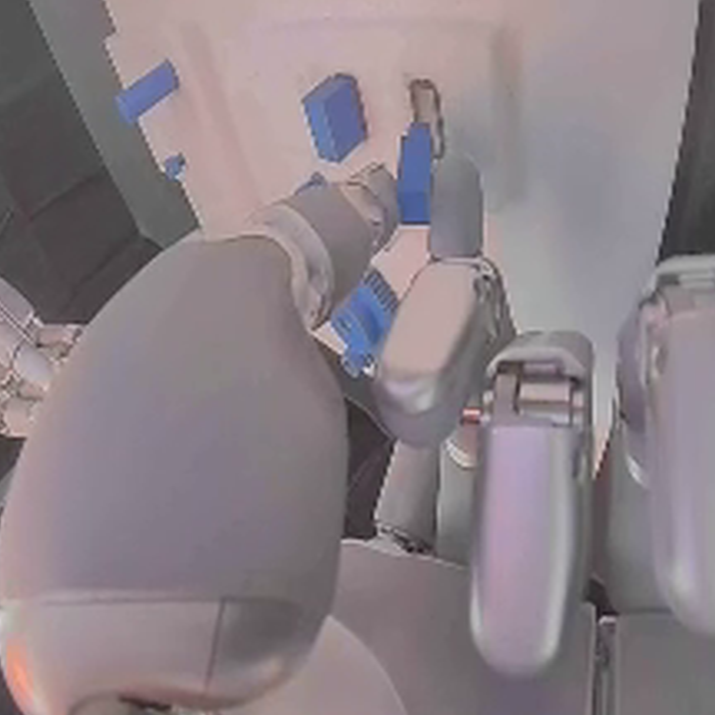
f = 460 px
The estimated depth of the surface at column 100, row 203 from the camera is 43.9in.
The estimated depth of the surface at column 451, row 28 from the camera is 4.4in.
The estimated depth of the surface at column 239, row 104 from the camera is 9.0in.
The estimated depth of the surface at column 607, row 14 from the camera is 3.3in.
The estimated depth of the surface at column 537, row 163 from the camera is 5.0in.
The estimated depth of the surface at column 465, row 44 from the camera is 4.4in.
